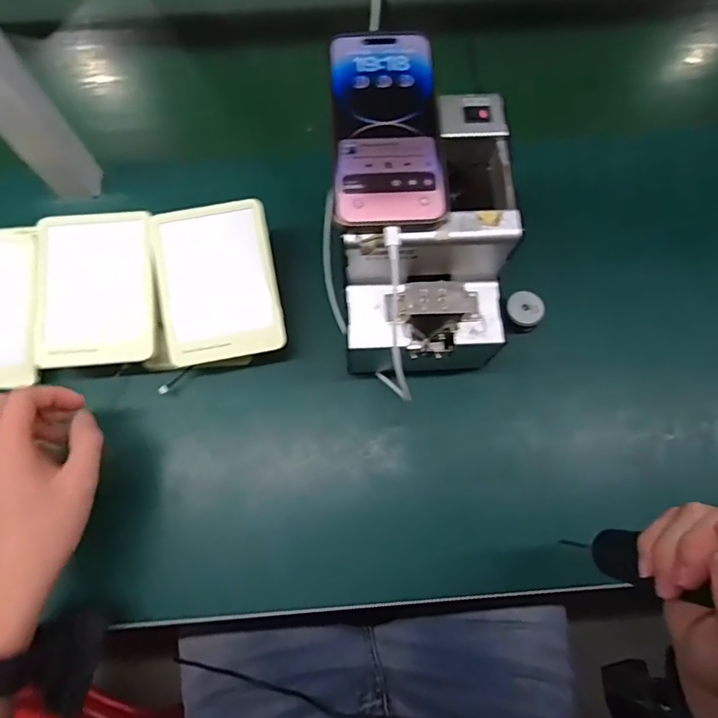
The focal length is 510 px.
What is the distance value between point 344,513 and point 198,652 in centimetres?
28.7

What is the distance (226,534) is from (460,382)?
243 mm

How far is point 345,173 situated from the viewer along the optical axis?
0.348 meters

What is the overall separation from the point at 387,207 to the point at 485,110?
114 millimetres

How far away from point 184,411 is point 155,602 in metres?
0.155

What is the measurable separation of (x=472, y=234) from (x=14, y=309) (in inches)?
15.51

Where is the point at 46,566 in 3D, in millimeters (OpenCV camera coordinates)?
(-213, 141, 344)

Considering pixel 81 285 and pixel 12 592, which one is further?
pixel 81 285

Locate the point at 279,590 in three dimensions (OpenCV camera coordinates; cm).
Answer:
(-6.6, 19.1, 41.8)

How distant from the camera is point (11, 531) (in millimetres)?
338

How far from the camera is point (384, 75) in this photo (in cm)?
37.0

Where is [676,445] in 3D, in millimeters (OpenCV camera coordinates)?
(284, 77, 452)

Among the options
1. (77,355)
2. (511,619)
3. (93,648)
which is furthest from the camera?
(511,619)

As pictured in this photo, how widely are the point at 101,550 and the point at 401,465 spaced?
25.2cm

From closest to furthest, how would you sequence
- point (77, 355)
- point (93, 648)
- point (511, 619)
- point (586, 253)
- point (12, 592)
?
1. point (12, 592)
2. point (93, 648)
3. point (77, 355)
4. point (511, 619)
5. point (586, 253)

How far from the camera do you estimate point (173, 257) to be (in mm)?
443

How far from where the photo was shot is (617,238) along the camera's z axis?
0.567 m

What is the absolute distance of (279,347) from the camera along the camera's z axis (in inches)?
17.41

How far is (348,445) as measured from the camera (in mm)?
453

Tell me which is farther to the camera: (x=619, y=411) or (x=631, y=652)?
(x=631, y=652)

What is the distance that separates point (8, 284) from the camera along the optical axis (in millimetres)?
444

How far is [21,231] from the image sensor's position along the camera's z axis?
1.460 ft

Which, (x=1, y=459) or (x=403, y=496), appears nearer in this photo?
(x=1, y=459)
